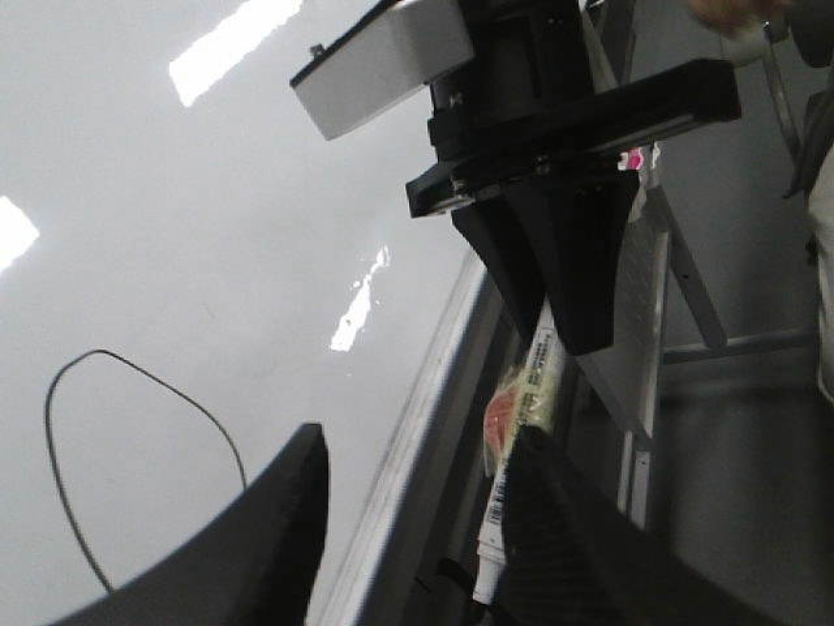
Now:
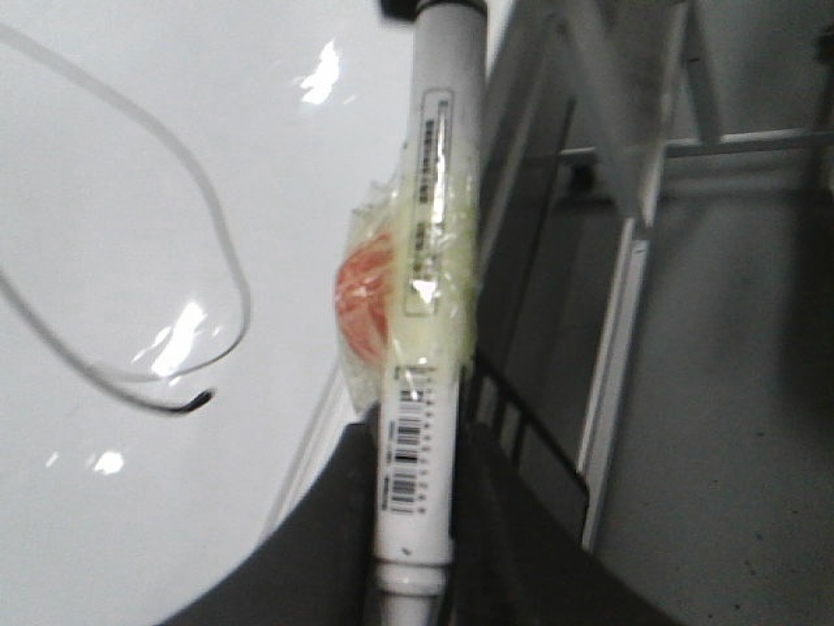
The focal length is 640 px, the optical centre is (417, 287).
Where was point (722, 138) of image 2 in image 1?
[727, 342]
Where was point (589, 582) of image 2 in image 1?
on the gripper
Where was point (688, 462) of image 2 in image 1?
out of view
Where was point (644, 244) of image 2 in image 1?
[646, 455]
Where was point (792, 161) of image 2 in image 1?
[799, 359]
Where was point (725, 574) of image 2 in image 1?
out of view
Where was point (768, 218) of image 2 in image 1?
[785, 416]
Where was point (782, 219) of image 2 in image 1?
[799, 417]
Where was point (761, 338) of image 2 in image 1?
[798, 543]
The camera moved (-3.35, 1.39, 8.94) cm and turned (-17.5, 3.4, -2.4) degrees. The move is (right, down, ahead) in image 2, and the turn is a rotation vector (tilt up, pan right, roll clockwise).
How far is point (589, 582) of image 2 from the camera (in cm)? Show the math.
In image 1: it moves with the camera, so can't triangulate
Depth by eye ≈ 7.0 cm
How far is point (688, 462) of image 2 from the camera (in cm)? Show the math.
In image 1: out of view, so can't triangulate
Depth by eye ≈ 104.0 cm
